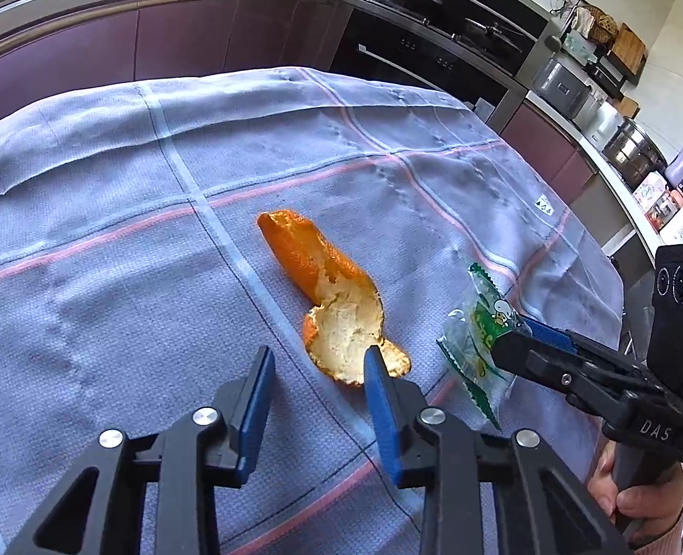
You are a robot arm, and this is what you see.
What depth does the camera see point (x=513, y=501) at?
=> The depth is 2.2 inches.
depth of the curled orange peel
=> Looks like 5.5 inches.
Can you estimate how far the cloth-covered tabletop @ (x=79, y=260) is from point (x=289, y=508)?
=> My estimate is 5.2 inches.
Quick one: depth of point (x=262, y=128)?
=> About 8.1 inches.
